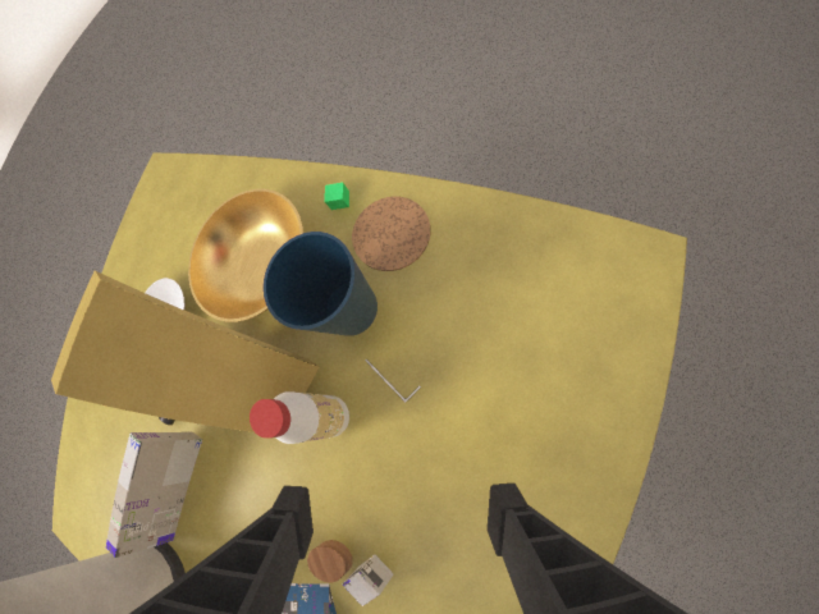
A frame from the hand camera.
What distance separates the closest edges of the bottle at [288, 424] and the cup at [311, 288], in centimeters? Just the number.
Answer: 5.3
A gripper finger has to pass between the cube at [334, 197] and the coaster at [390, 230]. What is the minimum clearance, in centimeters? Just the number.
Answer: 2.0
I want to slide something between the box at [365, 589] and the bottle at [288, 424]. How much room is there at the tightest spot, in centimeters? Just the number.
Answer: 12.9
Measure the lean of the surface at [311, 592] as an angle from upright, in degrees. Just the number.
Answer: 61
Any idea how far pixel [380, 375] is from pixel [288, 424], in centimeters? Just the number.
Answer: 12.6
